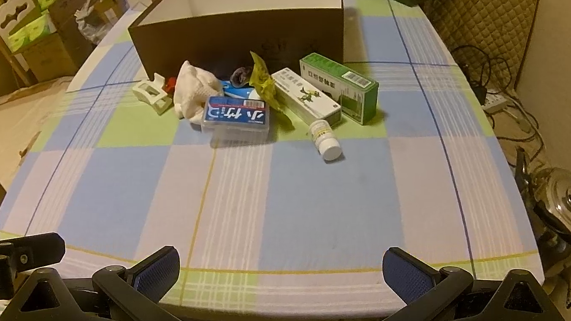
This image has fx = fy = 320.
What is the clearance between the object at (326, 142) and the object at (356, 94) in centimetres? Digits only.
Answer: 4
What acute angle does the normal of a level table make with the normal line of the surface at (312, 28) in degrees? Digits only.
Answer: 89
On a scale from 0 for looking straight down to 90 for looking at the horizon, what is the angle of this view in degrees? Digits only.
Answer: 39
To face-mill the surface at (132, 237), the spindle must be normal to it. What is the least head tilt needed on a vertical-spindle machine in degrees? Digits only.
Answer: 0
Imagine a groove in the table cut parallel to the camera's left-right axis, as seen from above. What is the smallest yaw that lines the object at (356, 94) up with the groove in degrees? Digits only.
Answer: 47
